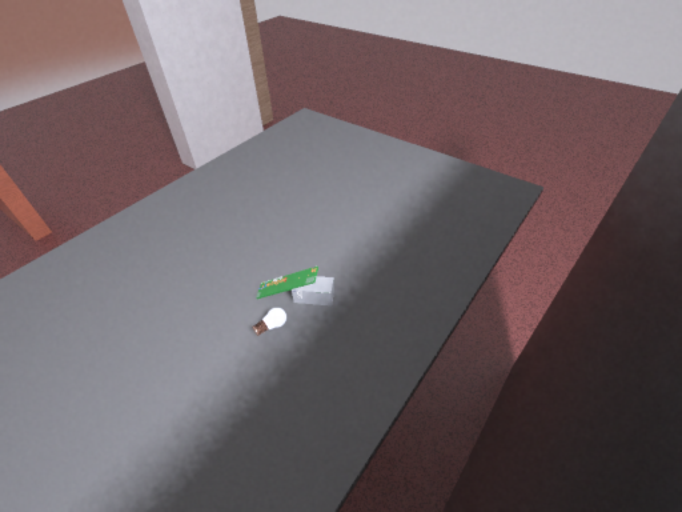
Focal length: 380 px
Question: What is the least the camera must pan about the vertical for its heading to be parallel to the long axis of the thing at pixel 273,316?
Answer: 52 degrees.

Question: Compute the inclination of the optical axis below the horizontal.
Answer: 46 degrees.

